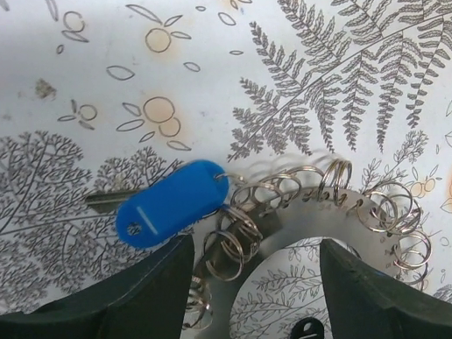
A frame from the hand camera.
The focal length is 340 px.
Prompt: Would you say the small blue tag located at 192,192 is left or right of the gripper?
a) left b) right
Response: a

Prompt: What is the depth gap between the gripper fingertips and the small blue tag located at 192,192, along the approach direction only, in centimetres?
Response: 1.1 cm

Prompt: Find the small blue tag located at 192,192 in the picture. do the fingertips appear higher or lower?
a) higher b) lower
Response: b

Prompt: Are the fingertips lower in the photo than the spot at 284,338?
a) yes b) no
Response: b

